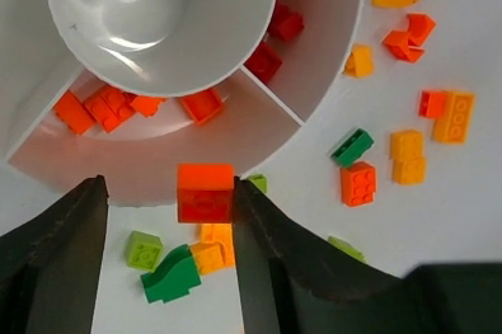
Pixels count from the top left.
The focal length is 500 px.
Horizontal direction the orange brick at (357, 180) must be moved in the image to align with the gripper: left.
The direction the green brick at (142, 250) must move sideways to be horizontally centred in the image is right.
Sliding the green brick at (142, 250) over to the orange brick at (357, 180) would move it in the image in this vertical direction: up.
